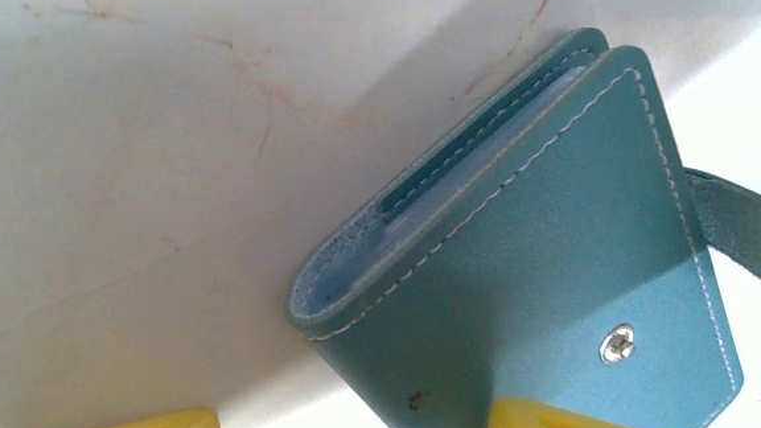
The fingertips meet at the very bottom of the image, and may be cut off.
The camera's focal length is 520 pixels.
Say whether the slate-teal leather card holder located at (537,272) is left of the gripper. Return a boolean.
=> false
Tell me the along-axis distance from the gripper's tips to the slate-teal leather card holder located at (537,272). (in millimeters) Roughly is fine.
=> 9
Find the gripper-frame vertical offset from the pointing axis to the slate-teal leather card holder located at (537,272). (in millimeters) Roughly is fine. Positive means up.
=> 27
